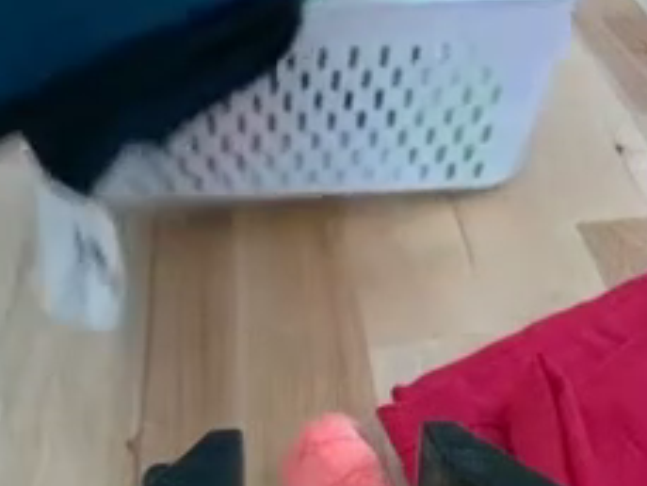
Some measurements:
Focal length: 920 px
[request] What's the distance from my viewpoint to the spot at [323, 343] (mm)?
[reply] Close to 319 millimeters.
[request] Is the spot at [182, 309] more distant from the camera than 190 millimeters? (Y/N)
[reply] Y
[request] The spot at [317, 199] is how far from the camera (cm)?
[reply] 38.6 centimeters.
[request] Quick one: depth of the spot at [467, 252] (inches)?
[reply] It's roughly 14.0 inches from the lens.
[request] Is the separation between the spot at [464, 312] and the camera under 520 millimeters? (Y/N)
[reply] Y
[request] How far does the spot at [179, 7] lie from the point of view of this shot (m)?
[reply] It's 0.282 meters away.
